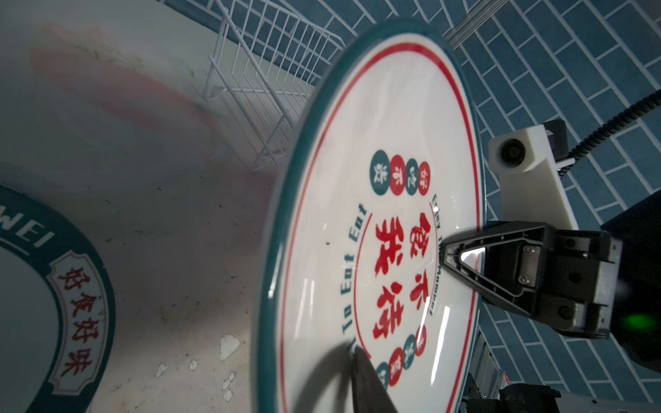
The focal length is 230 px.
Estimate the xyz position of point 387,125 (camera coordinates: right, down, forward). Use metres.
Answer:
(0.030, -0.042, 0.104)

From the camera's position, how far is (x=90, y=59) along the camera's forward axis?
24.2 centimetres

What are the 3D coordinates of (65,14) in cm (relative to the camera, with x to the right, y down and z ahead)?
(-26.7, -20.8, 24.4)

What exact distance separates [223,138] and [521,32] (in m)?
0.76

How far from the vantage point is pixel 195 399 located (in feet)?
0.63

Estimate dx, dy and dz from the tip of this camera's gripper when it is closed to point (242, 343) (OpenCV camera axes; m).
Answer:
(-0.079, 0.059, 0.138)

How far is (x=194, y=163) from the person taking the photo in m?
0.27

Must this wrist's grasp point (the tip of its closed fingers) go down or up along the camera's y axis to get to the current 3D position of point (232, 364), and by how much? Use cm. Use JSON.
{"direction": "down", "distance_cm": 7.2}

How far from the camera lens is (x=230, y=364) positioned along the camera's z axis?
21.8 cm

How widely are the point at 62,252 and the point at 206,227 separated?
115mm

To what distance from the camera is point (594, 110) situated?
1.685 ft

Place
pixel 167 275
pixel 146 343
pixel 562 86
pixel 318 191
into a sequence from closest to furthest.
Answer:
pixel 318 191 < pixel 146 343 < pixel 167 275 < pixel 562 86

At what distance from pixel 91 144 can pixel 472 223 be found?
340 millimetres

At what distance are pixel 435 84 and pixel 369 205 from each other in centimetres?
8.0

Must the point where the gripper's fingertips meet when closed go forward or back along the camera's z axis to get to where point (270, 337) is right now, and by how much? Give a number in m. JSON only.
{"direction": "back", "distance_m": 0.036}

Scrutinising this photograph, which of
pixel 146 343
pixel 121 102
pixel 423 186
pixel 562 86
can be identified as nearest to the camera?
pixel 423 186

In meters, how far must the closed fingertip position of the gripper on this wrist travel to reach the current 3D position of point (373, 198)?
0.07

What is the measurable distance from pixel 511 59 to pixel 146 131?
81.7cm

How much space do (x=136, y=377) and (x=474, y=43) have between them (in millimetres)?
931

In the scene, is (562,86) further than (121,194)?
Yes

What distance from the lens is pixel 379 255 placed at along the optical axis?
114 mm

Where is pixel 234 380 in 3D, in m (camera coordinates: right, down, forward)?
(-0.081, 0.134, 0.216)

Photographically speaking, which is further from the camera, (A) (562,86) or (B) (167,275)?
(A) (562,86)

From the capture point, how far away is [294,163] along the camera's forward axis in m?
0.06

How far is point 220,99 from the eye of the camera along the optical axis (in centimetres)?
34.4

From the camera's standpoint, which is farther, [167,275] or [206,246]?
[206,246]

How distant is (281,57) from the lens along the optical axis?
0.52 metres
